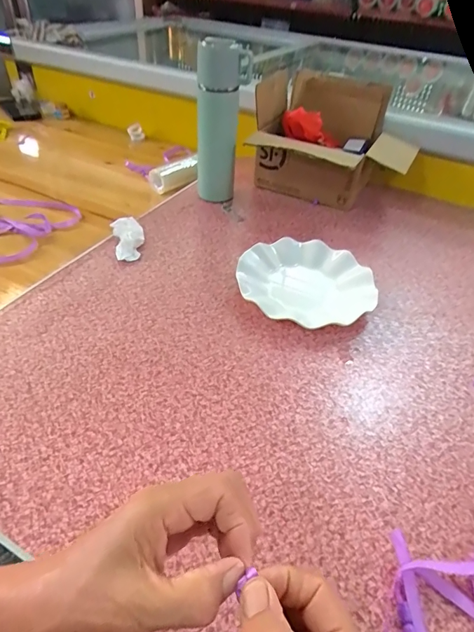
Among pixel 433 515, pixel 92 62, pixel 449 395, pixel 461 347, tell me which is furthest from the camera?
pixel 92 62

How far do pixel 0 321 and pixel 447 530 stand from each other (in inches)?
20.01

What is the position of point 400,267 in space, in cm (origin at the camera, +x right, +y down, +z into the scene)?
(24.8, -7.4, 60.2)

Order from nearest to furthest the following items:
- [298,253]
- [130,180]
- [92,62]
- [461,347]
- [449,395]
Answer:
1. [449,395]
2. [461,347]
3. [298,253]
4. [130,180]
5. [92,62]

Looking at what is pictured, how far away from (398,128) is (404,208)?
0.469 feet

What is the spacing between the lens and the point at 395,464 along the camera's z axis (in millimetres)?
368

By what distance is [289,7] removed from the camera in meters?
1.597

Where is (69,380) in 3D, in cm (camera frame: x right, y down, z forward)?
(-17.6, 6.7, 41.5)

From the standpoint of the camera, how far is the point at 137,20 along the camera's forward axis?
1473 mm

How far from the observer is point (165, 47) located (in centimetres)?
173.1

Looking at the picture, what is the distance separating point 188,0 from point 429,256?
1.828 m

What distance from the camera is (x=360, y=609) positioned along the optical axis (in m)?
0.284

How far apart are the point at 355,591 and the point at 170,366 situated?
0.263 m

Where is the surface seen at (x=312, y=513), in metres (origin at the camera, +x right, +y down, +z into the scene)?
(0.063, 0.165, 0.331)

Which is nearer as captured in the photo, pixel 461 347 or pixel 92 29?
pixel 461 347

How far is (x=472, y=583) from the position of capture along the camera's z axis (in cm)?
29.8

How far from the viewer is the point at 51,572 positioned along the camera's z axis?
0.213m

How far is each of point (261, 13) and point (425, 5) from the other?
66.9 cm

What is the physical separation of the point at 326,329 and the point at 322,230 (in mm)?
242

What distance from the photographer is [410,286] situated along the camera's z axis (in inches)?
22.37

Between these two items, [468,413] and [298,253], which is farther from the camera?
[298,253]

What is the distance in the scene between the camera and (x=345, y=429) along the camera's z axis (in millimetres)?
392

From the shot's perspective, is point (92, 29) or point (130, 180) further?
point (92, 29)
